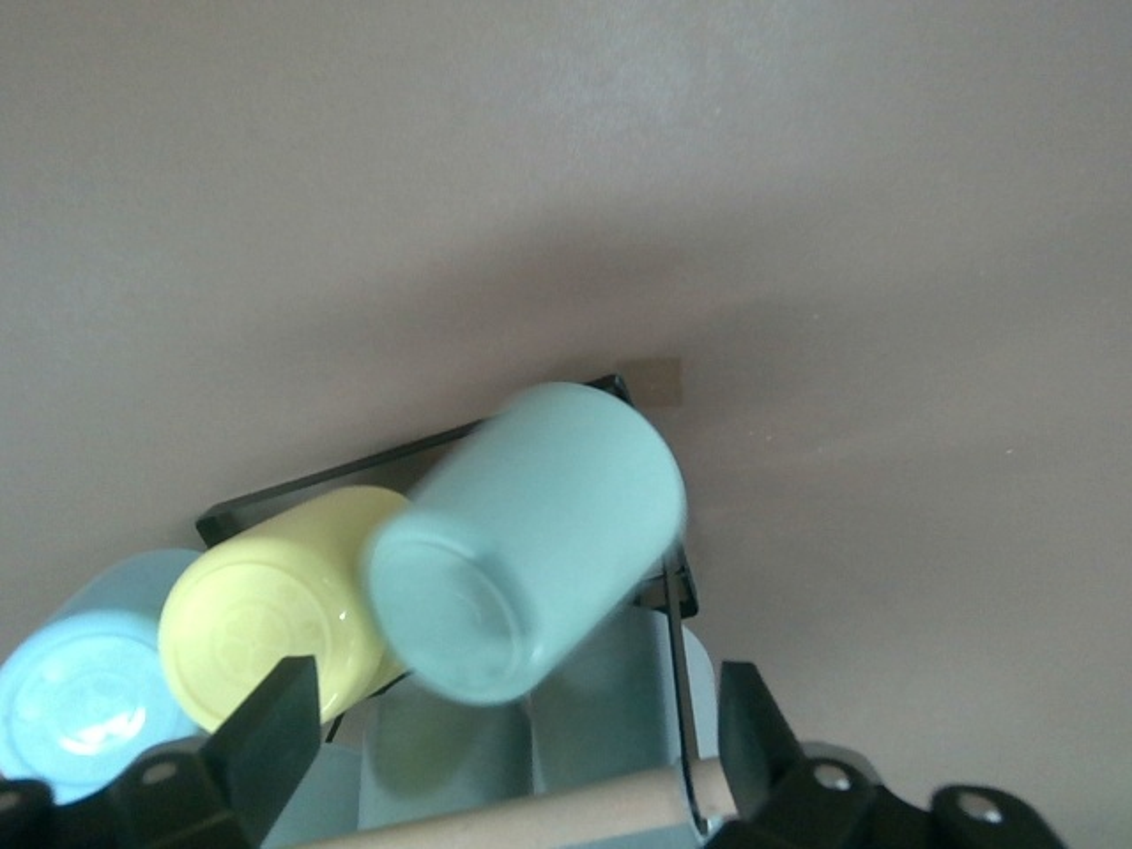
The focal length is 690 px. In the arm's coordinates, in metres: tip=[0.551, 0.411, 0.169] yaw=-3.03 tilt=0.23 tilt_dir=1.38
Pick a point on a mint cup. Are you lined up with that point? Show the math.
Mint cup: at (522, 542)
Spot straight below the gripper: (532, 639)
Offset right in the image ≈ -0.004 m
Offset up in the image ≈ 0.022 m
Image right, in the arm's axes = (cos(yaw), sin(yaw)) = (cos(-3.03), sin(-3.03)) = (-0.994, -0.111)
Image up, in the arm's axes = (-sin(yaw), cos(yaw)) = (0.111, -0.994)
Move = offset right · image right + offset up · image up = -0.004 · (-0.994, -0.111) + 0.022 · (0.111, -0.994) = (0.006, -0.021) m
Target = tip + move = (0.551, 0.411) + (0.006, -0.021) = (0.557, 0.390) m
Distance to move = √(0.006² + (-0.021)²) = 0.022 m
Lined up (within 0.02 m)? 0.022 ≥ 0.02, so no
